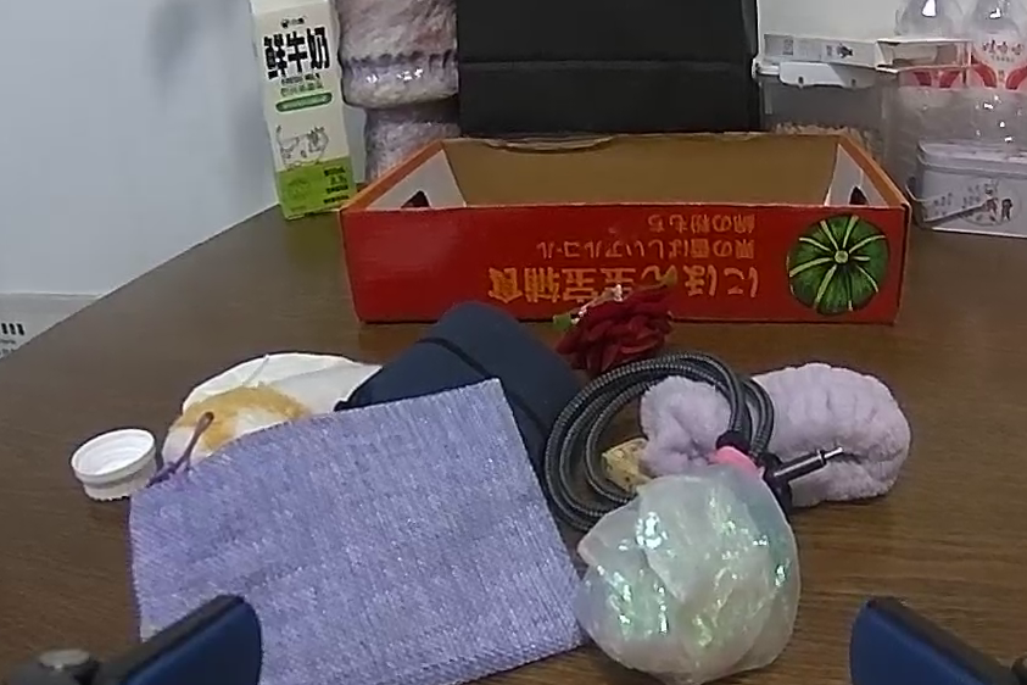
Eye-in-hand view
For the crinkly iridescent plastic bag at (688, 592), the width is 6.3 centimetres.
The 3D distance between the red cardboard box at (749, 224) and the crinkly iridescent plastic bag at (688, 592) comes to 29.7 centimetres.
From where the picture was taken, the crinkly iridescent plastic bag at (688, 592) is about 23.3 centimetres away.
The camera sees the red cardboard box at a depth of 48.3 centimetres.
